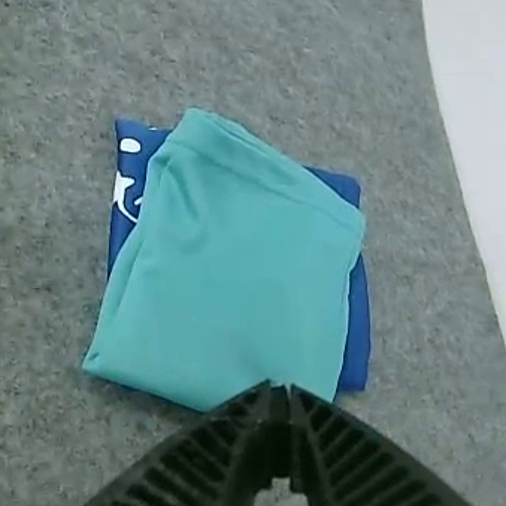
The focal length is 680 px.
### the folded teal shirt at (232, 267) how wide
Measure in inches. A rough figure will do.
approximately 5 in

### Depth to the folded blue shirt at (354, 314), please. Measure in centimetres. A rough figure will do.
approximately 46 cm

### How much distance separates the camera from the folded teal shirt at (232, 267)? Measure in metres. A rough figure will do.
approximately 0.38 m

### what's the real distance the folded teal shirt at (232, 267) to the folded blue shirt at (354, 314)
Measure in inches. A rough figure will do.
approximately 4 in

